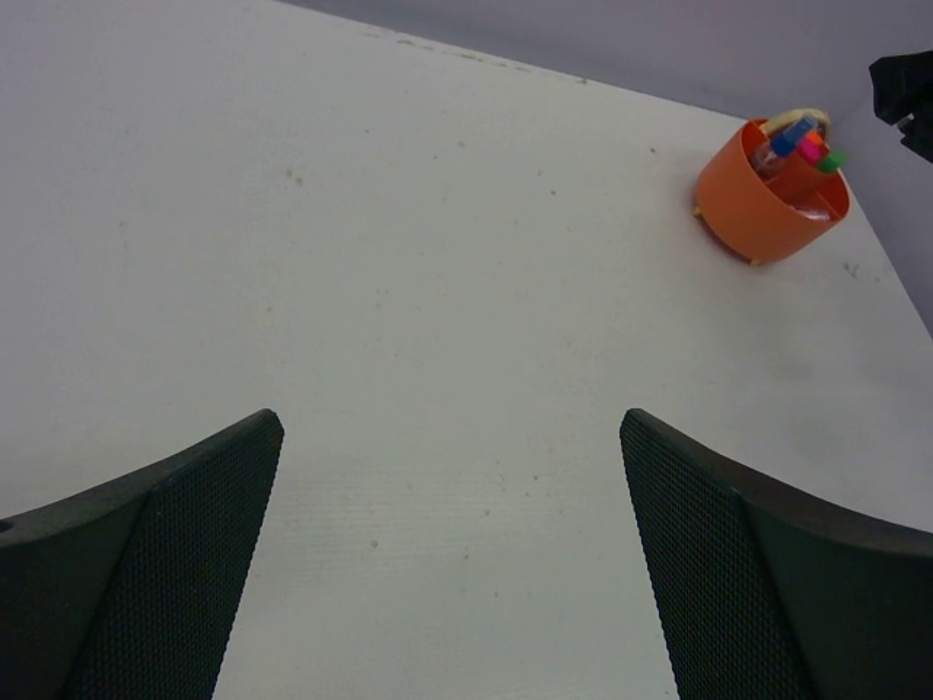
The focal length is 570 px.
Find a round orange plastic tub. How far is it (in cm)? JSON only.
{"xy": [755, 225], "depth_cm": 60.8}
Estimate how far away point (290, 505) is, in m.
0.371
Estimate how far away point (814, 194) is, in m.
0.615
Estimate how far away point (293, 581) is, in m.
0.352
